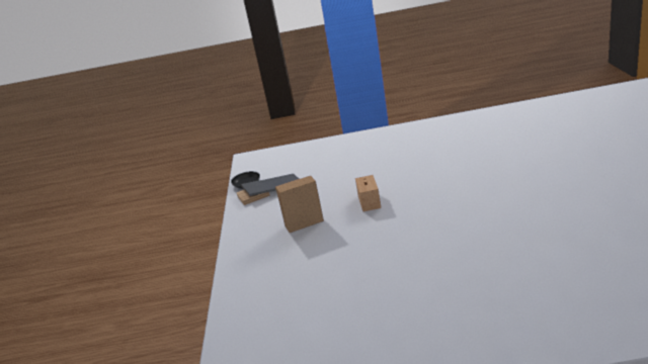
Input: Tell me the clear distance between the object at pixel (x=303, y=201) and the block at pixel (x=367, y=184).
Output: about 8.0 cm
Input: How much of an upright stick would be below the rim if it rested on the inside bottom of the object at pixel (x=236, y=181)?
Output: about 1.2 cm
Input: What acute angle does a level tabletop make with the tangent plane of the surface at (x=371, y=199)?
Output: about 90 deg
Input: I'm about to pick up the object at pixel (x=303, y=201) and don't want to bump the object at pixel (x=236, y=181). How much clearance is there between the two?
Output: about 20.1 cm
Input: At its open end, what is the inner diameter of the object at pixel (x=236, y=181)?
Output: about 6.7 cm
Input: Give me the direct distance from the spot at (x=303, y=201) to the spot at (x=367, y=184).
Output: about 14.5 cm
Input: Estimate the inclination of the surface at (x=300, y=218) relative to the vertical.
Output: about 0 deg
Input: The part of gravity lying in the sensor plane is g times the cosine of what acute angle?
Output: about 28 deg
